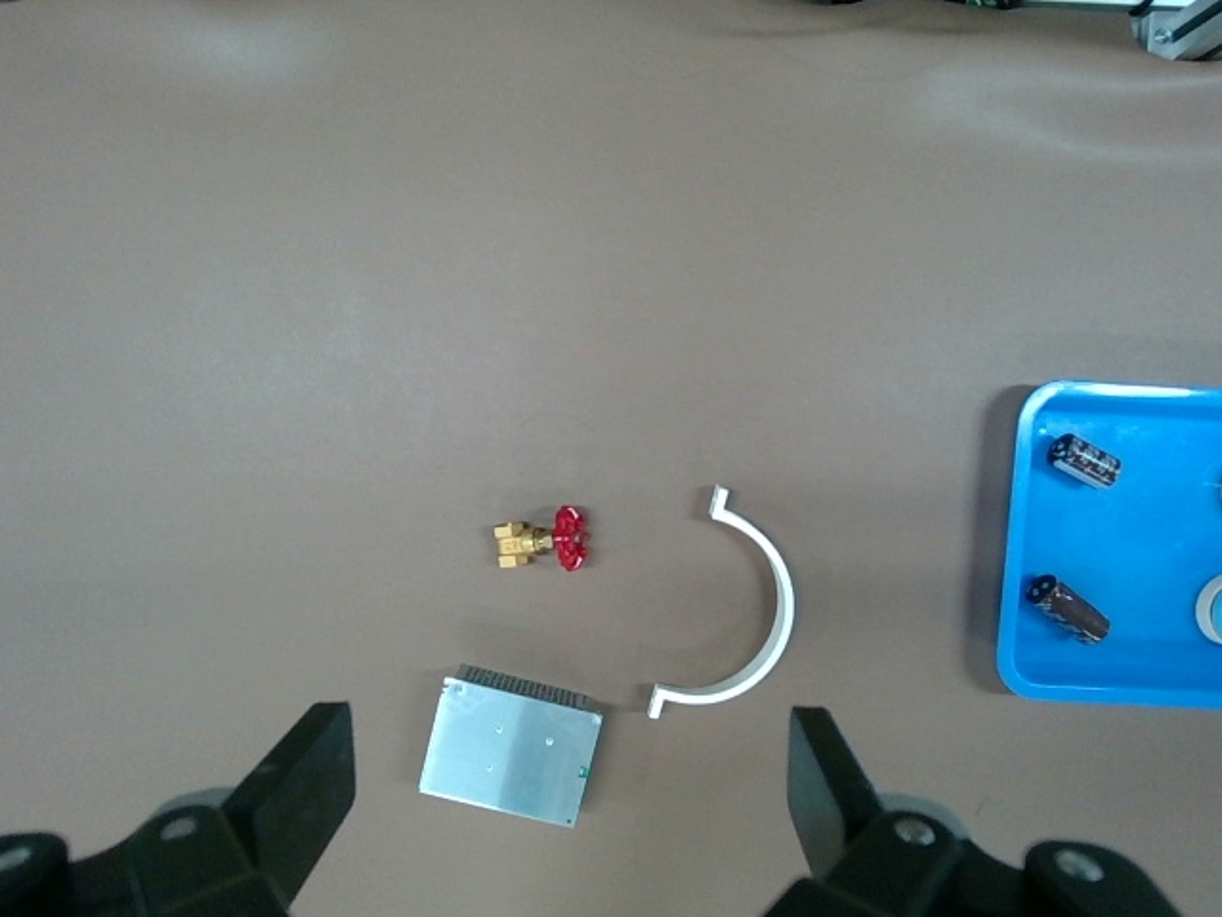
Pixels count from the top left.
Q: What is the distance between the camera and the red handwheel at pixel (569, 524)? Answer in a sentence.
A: I'd estimate 582 mm.
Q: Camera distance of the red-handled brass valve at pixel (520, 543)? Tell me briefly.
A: Depth: 596 mm.
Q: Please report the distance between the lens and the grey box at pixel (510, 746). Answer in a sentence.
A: I'd estimate 592 mm.
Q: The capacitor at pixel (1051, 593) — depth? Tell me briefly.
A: Roughly 604 mm from the viewpoint.
